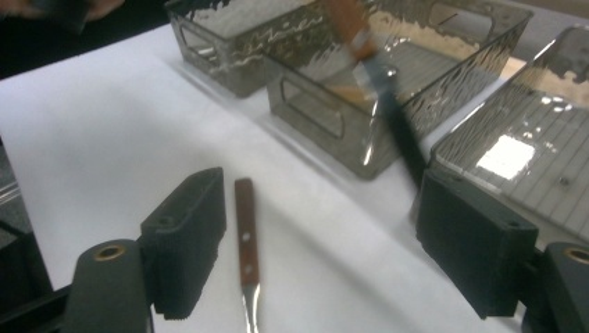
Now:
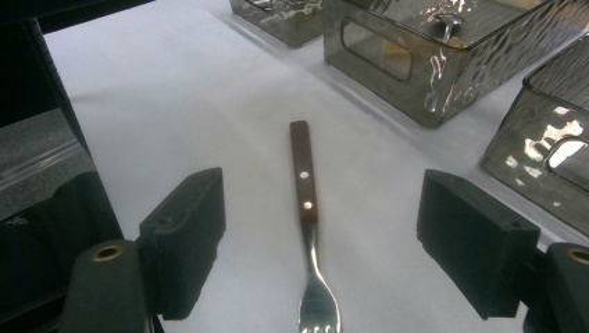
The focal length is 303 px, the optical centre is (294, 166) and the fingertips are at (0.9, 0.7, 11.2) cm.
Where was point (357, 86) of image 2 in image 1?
[301, 138]
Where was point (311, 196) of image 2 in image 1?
[252, 260]
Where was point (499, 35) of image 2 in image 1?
[416, 100]
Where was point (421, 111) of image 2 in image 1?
[357, 164]
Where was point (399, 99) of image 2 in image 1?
[337, 151]
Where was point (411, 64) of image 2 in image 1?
[343, 123]
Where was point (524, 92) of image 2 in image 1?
[432, 161]
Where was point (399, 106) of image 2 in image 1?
[338, 157]
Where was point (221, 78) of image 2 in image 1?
[170, 132]
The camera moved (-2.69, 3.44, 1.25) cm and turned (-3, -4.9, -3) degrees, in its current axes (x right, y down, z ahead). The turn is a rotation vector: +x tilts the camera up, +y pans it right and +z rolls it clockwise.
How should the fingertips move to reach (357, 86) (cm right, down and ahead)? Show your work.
In image 1: (301, 138)
Lens distortion: small
Corrected for the turn = (301, 138) rotated by (3, 4.9, 3) degrees = (329, 123)
Shift in y = 123 - 86 = 37 px
Pixels from centre = 123 - 166 = -43 px
Depth = (focal length * move down - pixels from centre * move ahead) / shift = (303 * 3.44 - (-43) * 1.25) / 37 = (1042.32 - (-53.75)) / 37 = 1096.07 / 37 = 29.6 cm
Right of the camera = (x - centre x) * depth / focal length = (357 - 294) * 29.6 / 303 = 6.2 cm
Down from the camera = (y - centre y) * depth / focal length = (86 - 166) * 29.6 / 303 = -7.8 cm
From the fingertips = (right, down, depth) - fingertips = (6.2, -7.8, 29.6) - (0.9, 0.7, 11.2) = (5.3, -8.5, 18.4) cm
Would the fingertips close on that exact spot? no
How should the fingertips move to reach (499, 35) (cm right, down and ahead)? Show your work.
In image 1: (416, 100)
Lens distortion: small
Corrected for the turn = (416, 100) rotated by (3, 4.9, 3) degrees = (453, 88)
Shift in y = 88 - 35 = 53 px
Pixels from centre = 88 - 166 = -78 px
Depth = (focal length * move down - pixels from centre * move ahead) / shift = (303 * 3.44 - (-78) * 1.25) / 53 = (1042.32 - (-97.5)) / 53 = 1139.82 / 53 = 21.5 cm
Right of the camera ≈ 14.7 cm
Down from the camera ≈ -9.4 cm
From the fingertips = (right, down, depth) - fingertips = (14.7, -9.4, 21.5) - (0.9, 0.7, 11.2) = (13.8, -10.1, 10.3) cm
Would the fingertips close on that exact spot? no
